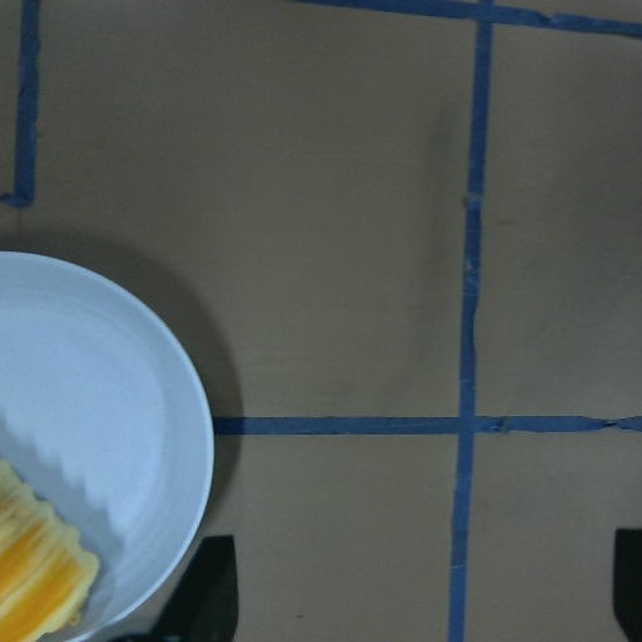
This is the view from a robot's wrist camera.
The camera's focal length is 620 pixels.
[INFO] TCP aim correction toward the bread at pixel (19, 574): Left by 17.7 centimetres, down by 7.4 centimetres.
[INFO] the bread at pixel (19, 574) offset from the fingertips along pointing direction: 11.9 centimetres.
